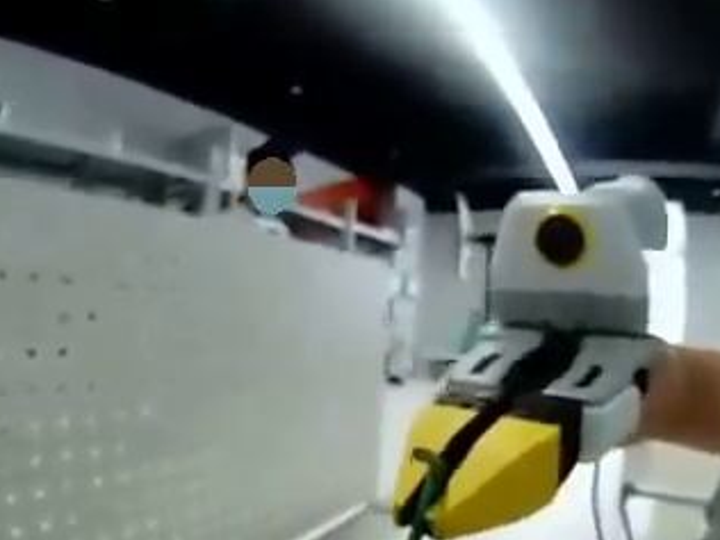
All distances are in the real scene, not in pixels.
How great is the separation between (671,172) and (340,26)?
3.42 meters

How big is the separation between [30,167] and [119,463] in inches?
100.20

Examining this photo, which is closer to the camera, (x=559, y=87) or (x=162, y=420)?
(x=162, y=420)

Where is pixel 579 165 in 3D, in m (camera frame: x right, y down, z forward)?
(2.244, -1.144, 4.600)

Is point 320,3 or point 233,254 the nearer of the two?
point 233,254

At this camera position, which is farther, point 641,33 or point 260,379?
point 641,33

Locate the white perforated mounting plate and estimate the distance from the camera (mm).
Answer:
(58, 427), 292 mm

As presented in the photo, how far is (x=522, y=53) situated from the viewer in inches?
114.87

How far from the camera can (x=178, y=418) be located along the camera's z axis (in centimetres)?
39.4

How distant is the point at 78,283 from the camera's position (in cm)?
31.7

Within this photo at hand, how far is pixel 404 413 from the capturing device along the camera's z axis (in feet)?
4.69

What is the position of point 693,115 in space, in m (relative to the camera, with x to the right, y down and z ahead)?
(2.648, -1.364, 3.120)

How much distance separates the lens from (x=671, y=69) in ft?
8.62

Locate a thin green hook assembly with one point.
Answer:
(415, 525)

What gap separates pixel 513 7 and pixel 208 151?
6.733 ft

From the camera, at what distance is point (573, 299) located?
0.21 metres

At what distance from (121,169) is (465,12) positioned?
2.00 metres

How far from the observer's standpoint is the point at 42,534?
0.864 feet

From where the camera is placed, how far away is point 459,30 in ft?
9.26
